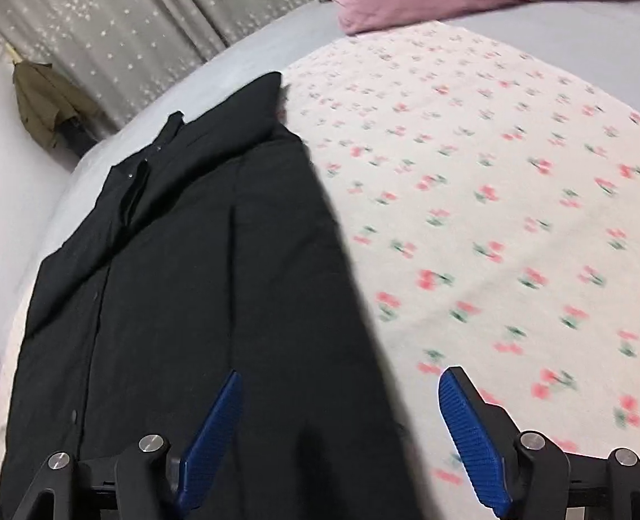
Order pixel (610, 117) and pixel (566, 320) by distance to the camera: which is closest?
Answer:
Pixel (566, 320)
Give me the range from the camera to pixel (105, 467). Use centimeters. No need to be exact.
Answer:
Approx. 6cm
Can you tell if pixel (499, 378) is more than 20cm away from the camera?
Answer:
No
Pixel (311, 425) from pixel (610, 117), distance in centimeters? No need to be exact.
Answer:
Approx. 30cm
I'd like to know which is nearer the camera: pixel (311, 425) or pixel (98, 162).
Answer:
Pixel (311, 425)
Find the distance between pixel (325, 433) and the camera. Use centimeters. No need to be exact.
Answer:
Approx. 14cm
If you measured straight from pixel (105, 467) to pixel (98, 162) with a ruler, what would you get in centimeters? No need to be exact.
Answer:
Approx. 151cm
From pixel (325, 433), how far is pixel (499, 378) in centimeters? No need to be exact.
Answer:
Approx. 8cm
